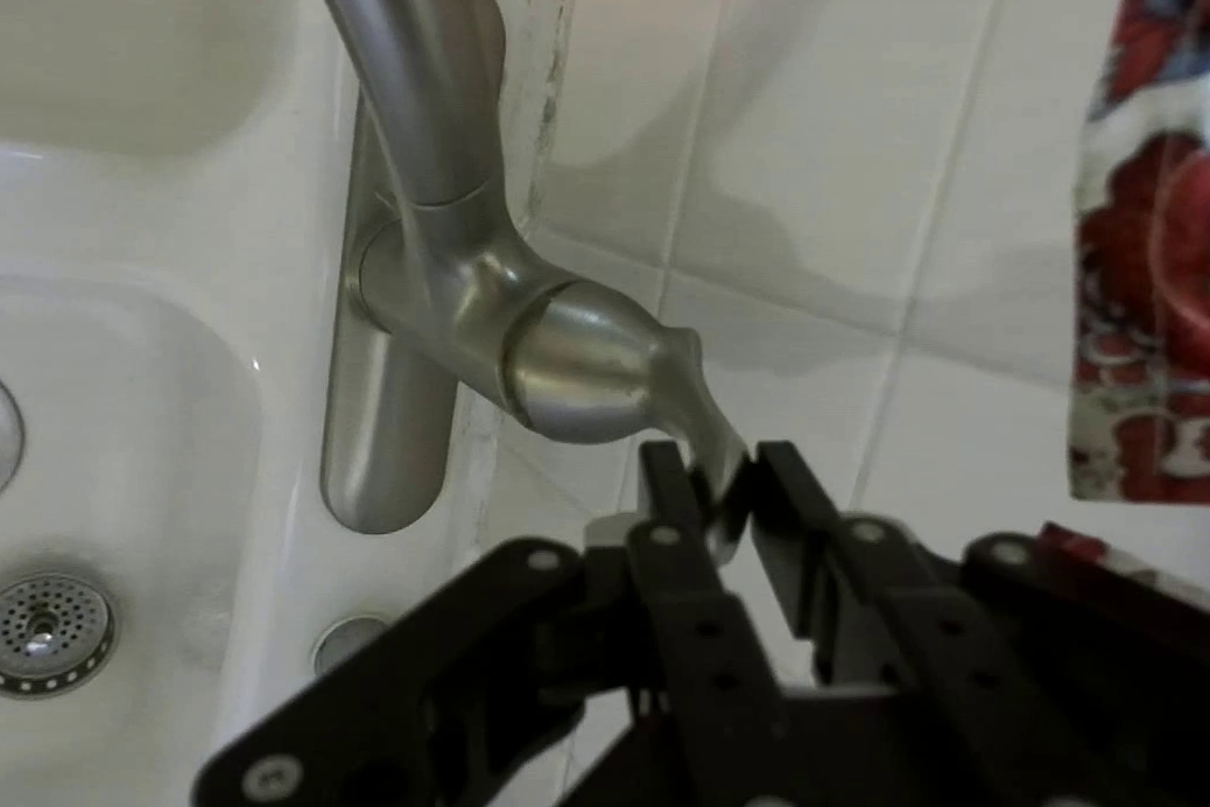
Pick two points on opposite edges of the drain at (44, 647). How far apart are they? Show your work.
Physical span: about 7.5 cm
Opposite edges: (22, 581), (60, 693)
Span in the image = sqrt((60 - 22)^2 + (693 - 581)^2) = 118 px
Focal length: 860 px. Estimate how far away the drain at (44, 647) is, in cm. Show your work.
Depth = focal length * physical span / span in the image = 860 * 7.5 / 118 = 54.7 cm
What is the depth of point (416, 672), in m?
0.10
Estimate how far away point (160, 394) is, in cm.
52.9
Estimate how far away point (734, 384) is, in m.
0.29
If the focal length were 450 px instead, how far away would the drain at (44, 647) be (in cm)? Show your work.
Depth = focal length * physical span / span in the image = 450 * 7.5 / 118 = 28.6 cm
